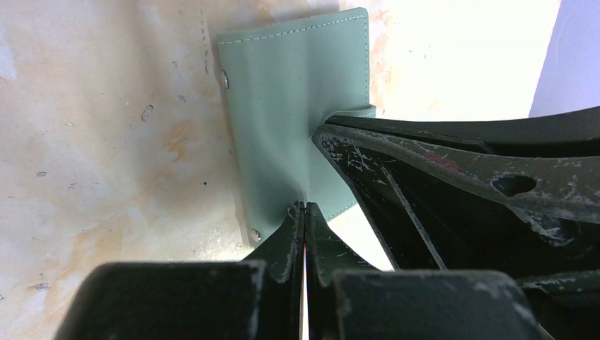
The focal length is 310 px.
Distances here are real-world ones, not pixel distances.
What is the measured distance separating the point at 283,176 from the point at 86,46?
0.083 metres

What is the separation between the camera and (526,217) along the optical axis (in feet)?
0.248

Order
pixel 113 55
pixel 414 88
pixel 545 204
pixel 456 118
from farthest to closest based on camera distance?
pixel 456 118
pixel 414 88
pixel 113 55
pixel 545 204

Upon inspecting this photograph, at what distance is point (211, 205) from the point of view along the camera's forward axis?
134 millimetres

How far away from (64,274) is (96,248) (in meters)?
0.012

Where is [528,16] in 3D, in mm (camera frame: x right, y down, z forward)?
(244, -167, 330)

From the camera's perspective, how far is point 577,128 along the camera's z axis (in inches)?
3.28

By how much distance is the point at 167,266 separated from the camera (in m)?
0.033

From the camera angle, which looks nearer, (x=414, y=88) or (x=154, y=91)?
(x=154, y=91)

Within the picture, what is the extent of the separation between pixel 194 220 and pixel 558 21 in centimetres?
53.9

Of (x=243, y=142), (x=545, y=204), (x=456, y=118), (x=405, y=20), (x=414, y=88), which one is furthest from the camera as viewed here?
(x=456, y=118)

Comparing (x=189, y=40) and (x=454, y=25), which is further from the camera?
(x=454, y=25)

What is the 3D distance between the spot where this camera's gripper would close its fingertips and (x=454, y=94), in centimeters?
19.3

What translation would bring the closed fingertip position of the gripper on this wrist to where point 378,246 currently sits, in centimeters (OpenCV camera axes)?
(6.1, 4.5, 10.5)

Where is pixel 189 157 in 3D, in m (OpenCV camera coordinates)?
(-0.046, -0.005, 0.120)

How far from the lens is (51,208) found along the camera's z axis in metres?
0.094

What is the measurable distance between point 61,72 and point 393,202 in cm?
11.8

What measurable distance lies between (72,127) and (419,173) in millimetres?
112

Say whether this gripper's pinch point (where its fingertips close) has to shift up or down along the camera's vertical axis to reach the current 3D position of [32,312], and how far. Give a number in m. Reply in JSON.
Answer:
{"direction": "down", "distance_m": 0.027}

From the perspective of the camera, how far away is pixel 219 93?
12.0cm

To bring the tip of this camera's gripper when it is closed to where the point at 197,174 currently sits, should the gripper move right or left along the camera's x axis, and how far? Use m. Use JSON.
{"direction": "left", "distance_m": 0.044}

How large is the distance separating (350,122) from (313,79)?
0.081 ft

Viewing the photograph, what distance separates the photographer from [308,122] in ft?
0.450

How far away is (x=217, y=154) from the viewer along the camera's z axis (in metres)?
0.128

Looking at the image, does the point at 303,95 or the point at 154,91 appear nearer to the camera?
the point at 154,91

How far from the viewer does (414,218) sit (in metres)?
0.110

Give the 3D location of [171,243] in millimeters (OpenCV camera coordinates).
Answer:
(-55, 30, 126)
